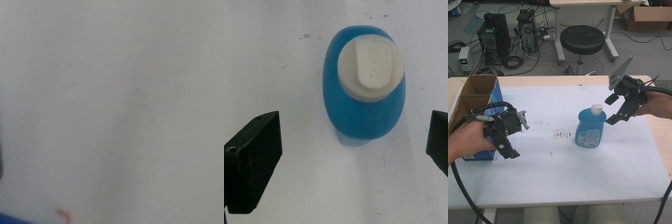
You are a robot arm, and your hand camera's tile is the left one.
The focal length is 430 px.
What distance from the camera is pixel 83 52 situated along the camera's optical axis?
22.6 cm

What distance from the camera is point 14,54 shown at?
0.750ft

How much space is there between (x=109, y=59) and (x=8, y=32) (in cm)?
5.6

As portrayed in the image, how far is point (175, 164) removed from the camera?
23.2cm

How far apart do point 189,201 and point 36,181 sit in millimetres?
85

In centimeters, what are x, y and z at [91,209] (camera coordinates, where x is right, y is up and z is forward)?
(-1.1, -5.4, 23.9)

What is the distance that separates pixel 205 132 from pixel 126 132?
0.138 feet

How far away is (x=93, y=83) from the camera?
0.749ft

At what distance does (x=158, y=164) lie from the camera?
9.16 inches

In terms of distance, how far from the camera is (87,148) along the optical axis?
23.4cm

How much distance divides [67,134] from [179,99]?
6.3 centimetres

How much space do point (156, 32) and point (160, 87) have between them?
2.9 cm

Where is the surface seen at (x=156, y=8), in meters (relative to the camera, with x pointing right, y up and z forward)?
(0.023, 0.054, 0.221)

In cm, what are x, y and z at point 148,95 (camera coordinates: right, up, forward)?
(1.9, 0.9, 22.7)

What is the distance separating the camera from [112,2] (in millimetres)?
221

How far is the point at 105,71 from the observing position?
0.23m

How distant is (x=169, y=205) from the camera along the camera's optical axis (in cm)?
23.6
